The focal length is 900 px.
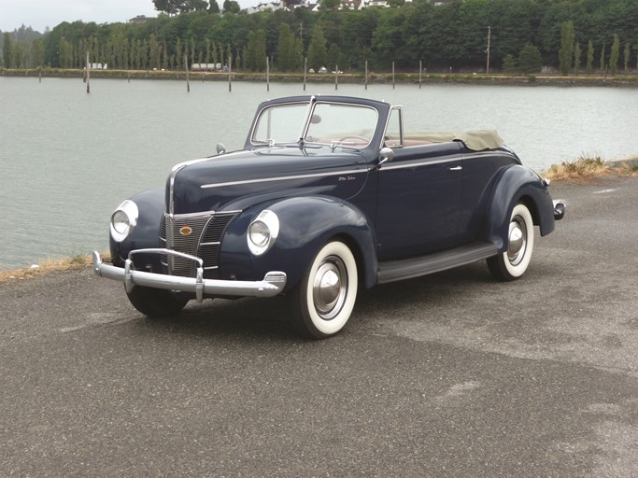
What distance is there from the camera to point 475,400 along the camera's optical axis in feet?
17.5

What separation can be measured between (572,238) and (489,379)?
18.6 ft

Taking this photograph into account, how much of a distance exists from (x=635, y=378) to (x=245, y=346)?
264 cm

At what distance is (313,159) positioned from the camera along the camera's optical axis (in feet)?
23.1

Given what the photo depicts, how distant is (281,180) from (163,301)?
145 cm

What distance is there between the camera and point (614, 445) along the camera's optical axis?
4676 millimetres

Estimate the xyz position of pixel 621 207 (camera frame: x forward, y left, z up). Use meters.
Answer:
(13.51, -4.54, 0.47)

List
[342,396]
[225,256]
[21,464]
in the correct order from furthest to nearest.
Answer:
1. [225,256]
2. [342,396]
3. [21,464]

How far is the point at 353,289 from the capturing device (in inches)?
267

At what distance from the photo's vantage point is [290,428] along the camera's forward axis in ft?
16.0

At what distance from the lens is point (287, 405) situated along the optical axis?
5227 millimetres

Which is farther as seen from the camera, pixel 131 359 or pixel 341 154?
pixel 341 154

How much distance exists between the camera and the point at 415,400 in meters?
5.31

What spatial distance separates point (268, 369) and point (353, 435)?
1245mm

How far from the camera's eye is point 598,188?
1620 centimetres

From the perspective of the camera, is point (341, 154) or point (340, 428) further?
point (341, 154)

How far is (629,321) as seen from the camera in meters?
7.09

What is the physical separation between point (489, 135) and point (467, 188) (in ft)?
2.39

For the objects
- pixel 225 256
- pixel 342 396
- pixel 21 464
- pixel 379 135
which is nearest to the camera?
pixel 21 464

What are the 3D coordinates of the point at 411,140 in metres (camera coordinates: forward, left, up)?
(8.21, -0.84, 0.90)

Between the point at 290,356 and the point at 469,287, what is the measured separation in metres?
2.86

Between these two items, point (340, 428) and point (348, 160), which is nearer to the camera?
point (340, 428)

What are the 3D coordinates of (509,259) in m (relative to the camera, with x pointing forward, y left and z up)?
(8.79, -1.86, -0.20)
